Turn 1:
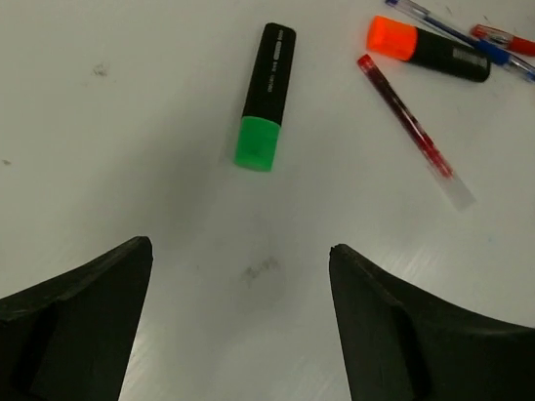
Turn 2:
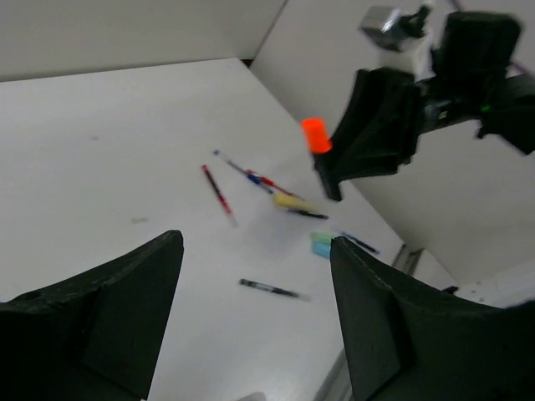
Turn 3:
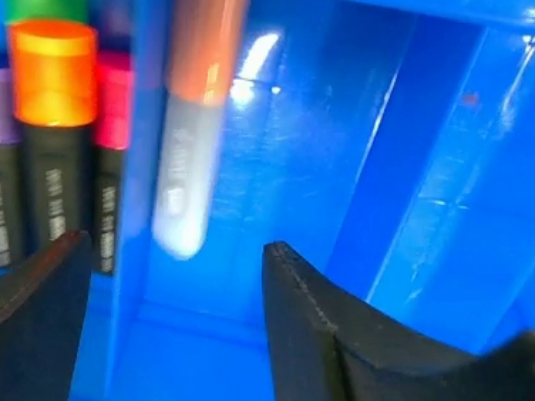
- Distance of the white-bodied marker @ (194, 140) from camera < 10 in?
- Yes.
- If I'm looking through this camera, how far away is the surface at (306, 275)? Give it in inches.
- Approximately 4.6 in.
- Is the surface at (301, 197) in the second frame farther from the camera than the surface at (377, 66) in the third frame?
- Yes.
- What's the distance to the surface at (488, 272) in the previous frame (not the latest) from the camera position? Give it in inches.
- Approximately 32.7 in.
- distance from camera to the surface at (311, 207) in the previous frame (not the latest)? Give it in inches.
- Approximately 29.1 in.
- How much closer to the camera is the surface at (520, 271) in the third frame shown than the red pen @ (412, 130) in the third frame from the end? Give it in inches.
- 1.8 in.
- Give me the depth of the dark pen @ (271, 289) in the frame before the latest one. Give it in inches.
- Approximately 22.3 in.
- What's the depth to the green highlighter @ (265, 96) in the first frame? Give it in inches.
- Approximately 10.1 in.
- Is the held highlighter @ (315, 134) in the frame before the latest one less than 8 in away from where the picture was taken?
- No.
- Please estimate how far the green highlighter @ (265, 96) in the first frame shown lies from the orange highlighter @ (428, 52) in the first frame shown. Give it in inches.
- Approximately 5.3 in.
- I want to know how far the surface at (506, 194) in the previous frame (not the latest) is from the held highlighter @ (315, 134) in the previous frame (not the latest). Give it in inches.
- Approximately 25.5 in.
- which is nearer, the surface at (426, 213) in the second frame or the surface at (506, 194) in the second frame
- The surface at (506, 194) in the second frame.
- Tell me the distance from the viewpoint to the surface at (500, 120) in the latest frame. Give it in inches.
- Approximately 8.4 in.
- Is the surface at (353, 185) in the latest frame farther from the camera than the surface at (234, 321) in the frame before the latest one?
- No.
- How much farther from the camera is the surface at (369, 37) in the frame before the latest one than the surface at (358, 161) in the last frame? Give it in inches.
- 4.4 in.
